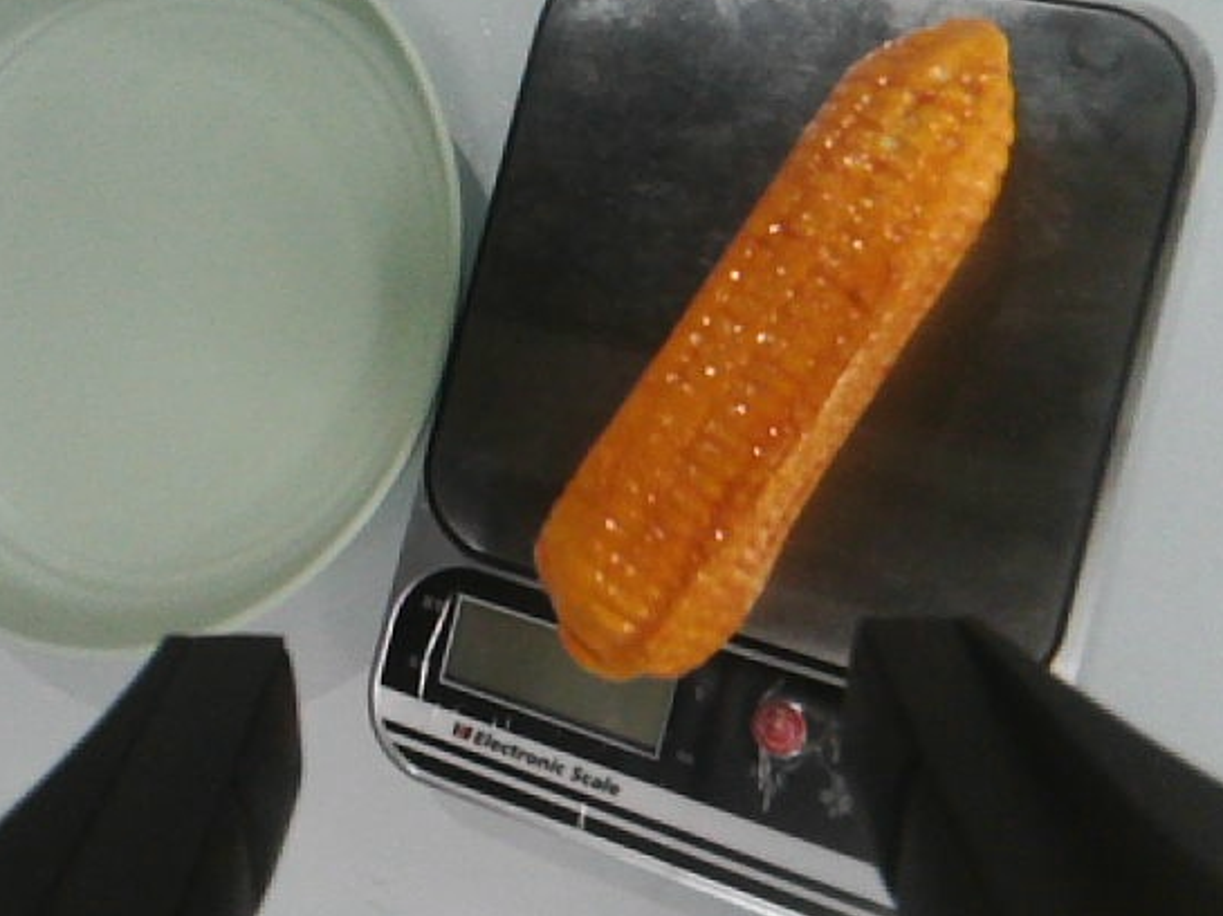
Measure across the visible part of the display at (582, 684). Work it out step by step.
Real size: about 5.4 cm
Edges: (448, 635), (668, 716)
Size in pixels = sqrt((668 - 448)^2 + (716 - 635)^2) = 234 px
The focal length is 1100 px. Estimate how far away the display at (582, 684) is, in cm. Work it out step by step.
Distance = focal length * real size / size in pixels = 1100 * 5.4 / 234 = 25.4 cm
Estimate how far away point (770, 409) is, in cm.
19.2
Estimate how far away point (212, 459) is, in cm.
29.8
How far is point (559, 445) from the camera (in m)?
0.242
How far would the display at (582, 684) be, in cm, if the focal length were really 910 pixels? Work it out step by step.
Distance = focal length * real size / size in pixels = 910 * 5.4 / 234 = 21.0 cm
